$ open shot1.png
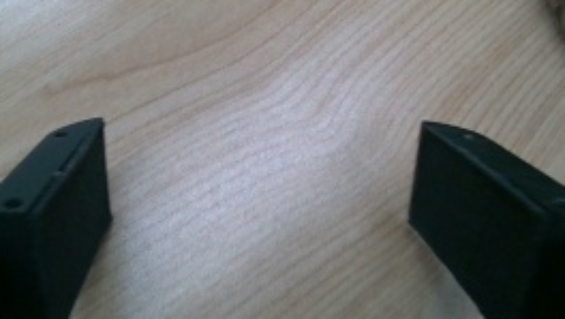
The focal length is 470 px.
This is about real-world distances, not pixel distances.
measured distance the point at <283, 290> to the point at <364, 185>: 3.2 cm
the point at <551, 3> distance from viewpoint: 15.1 cm
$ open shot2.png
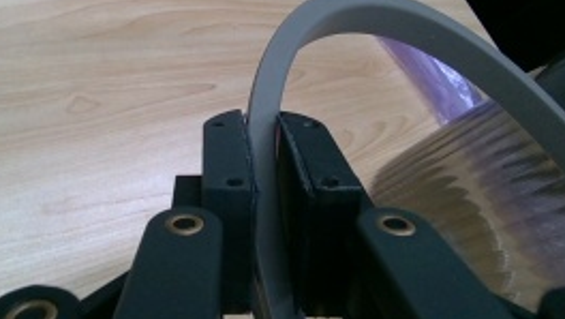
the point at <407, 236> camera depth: 7.2 cm
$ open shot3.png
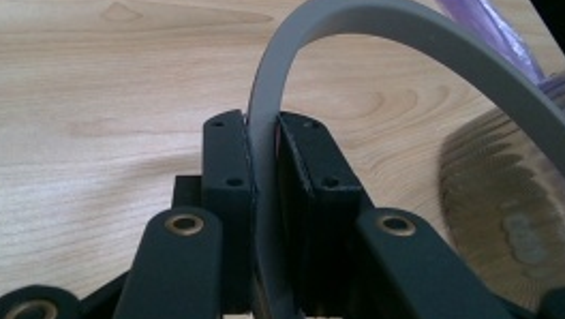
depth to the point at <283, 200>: 9.7 cm
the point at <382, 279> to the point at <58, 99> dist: 15.5 cm
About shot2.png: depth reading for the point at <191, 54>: 33.6 cm
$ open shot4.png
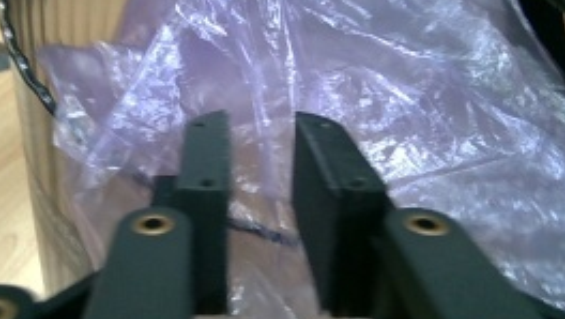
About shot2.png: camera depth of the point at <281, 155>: 9.9 cm
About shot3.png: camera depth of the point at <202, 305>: 5.7 cm
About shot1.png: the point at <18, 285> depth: 6.3 cm
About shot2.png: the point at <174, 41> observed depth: 33.1 cm
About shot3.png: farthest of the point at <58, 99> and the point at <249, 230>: the point at <58, 99>
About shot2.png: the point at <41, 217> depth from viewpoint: 22.8 cm
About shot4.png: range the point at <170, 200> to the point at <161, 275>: 1.9 cm
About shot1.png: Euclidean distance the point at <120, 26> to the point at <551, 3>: 13.0 cm
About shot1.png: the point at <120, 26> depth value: 12.3 cm
